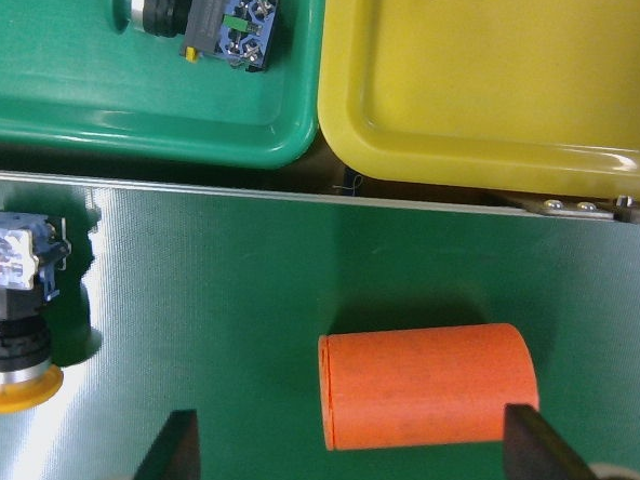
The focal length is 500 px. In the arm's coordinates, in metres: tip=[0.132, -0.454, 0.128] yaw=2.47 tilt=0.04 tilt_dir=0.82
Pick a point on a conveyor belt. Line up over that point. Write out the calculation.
Conveyor belt: pixel (234, 303)
Going straight down, the gripper lands at: (341, 375)
Error right in the image ~ -0.045 m
Error up in the image ~ 0.020 m
Image right, in the arm's axes = (cos(yaw), sin(yaw)) = (cos(2.47), sin(2.47)) = (-0.783, 0.622)
Image up, in the arm's axes = (-sin(yaw), cos(yaw)) = (-0.622, -0.783)
Move = error right * image right + error up * image up = -0.045 * (-0.783, 0.622) + 0.020 * (-0.622, -0.783) = (0.023, -0.044) m
Target = tip + move = (0.132, -0.454) + (0.023, -0.044) = (0.155, -0.498) m
Length of the move = sqrt(0.023**2 + (-0.044)**2) = 0.050 m
Lined up to begin with (within 0.02 m)? 0.050 >= 0.02, so no
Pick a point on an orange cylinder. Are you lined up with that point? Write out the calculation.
Orange cylinder: pixel (427, 386)
Going straight down, the gripper lands at: (341, 375)
Error right in the image ~ 0.032 m
Error up in the image ~ -0.004 m
Image right, in the arm's axes = (cos(yaw), sin(yaw)) = (cos(2.47), sin(2.47)) = (-0.783, 0.622)
Image up, in the arm's axes = (-sin(yaw), cos(yaw)) = (-0.622, -0.783)
Move = error right * image right + error up * image up = 0.032 * (-0.783, 0.622) + (-0.004) * (-0.622, -0.783) = (-0.023, 0.023) m
Target = tip + move = (0.132, -0.454) + (-0.023, 0.023) = (0.109, -0.431) m
Length of the move = sqrt((-0.023)**2 + 0.023**2) = 0.033 m
Lined up (within 0.02 m)? 0.033 >= 0.02, so no
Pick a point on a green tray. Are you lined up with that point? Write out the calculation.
Green tray: pixel (71, 107)
Going straight down, the gripper lands at: (341, 375)
Error right in the image ~ -0.136 m
Error up in the image ~ 0.112 m
Image right, in the arm's axes = (cos(yaw), sin(yaw)) = (cos(2.47), sin(2.47)) = (-0.783, 0.622)
Image up, in the arm's axes = (-sin(yaw), cos(yaw)) = (-0.622, -0.783)
Move = error right * image right + error up * image up = -0.136 * (-0.783, 0.622) + 0.112 * (-0.622, -0.783) = (0.037, -0.172) m
Target = tip + move = (0.132, -0.454) + (0.037, -0.172) = (0.169, -0.626) m
Length of the move = sqrt(0.037**2 + (-0.172)**2) = 0.176 m
Lined up (within 0.02 m)? 0.176 >= 0.02, so no
